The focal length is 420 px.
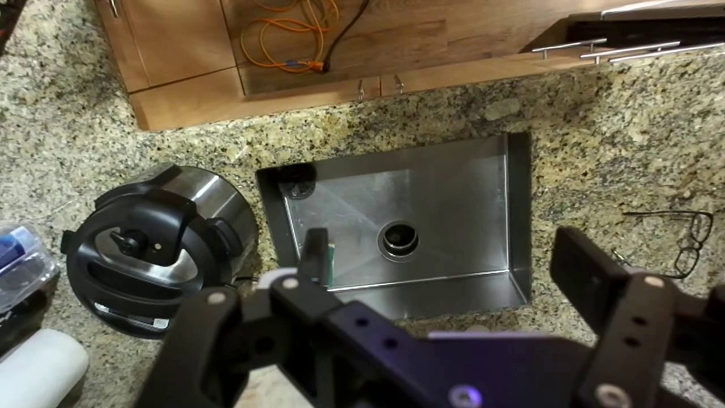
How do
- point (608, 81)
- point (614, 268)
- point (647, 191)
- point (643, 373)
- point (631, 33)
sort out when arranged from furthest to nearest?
point (631, 33)
point (647, 191)
point (608, 81)
point (614, 268)
point (643, 373)

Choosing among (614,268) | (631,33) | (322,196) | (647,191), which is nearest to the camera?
(614,268)

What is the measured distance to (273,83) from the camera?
1.545 metres

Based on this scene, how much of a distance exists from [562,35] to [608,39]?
29.0cm

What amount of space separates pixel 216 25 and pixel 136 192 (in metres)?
0.907

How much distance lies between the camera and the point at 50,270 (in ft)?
2.821

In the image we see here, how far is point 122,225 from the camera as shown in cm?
56.6

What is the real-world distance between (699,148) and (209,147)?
897 millimetres

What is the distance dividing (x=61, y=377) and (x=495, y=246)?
102.6 centimetres

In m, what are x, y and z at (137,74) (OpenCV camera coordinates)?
(-0.445, -0.255, 0.813)

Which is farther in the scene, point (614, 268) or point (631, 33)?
point (631, 33)

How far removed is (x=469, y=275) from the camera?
1.046 m

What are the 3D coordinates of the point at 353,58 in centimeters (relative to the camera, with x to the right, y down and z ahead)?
(-4.2, -53.6, 151.5)

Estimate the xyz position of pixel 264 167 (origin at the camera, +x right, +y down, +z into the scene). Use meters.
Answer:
(-0.190, -0.071, 0.786)

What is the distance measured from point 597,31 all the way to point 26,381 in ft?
5.607

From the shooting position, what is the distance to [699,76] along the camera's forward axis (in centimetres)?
70.8

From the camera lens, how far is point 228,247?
63.3cm

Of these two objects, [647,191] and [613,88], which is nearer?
[613,88]

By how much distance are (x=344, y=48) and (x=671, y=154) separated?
1.085 m

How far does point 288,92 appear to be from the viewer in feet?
4.554

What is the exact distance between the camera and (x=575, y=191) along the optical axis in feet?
2.605

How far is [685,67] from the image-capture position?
703mm

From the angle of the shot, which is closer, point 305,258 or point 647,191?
point 305,258
